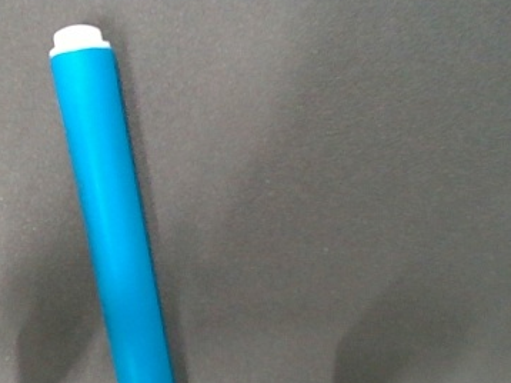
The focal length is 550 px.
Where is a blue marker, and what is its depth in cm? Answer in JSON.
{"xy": [83, 60], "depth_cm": 12.9}
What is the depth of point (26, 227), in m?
0.151
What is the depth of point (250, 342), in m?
0.156
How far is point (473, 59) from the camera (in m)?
0.142
